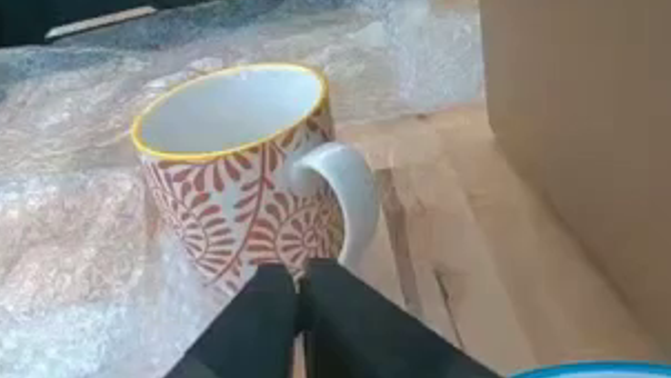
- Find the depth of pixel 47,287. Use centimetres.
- Approximately 39.4 centimeters.
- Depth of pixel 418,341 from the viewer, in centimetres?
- Approximately 8.0 centimeters.
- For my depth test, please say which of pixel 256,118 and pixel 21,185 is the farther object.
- Pixel 21,185.
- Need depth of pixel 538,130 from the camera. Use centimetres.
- Approximately 35.4 centimeters.
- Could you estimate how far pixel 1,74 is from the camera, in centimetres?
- Approximately 69.9 centimeters.
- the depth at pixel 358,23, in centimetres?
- Approximately 67.1 centimeters.
